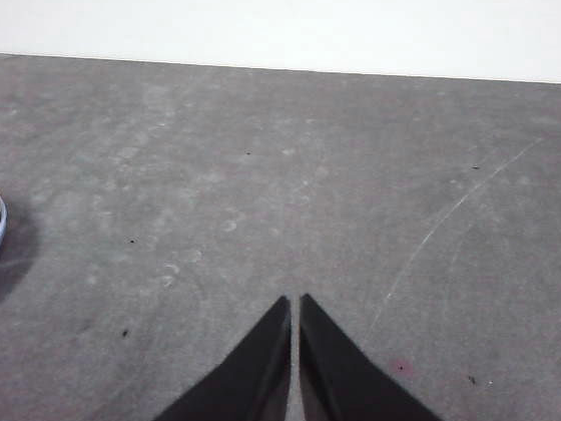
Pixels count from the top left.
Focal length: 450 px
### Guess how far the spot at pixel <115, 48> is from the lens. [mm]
Approximately 710 millimeters.

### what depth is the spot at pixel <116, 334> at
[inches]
The camera is 10.6 inches from the spot at pixel <116, 334>.

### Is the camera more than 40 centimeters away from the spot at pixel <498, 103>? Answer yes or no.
yes

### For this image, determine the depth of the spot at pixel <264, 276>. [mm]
That's 312 millimeters.

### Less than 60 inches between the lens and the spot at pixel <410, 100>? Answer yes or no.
yes

